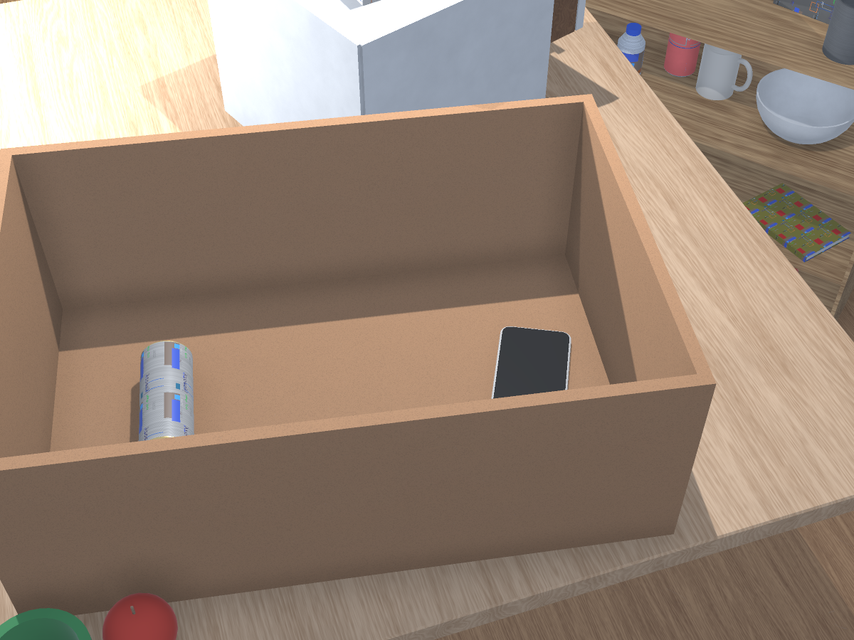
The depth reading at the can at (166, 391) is 1.13 m.
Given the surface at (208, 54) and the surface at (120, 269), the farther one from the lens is the surface at (208, 54).
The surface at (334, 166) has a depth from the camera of 1.20 m.
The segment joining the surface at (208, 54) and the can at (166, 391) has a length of 0.68 m.
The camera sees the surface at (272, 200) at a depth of 1.22 m.
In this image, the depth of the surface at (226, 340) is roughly 1.25 m.
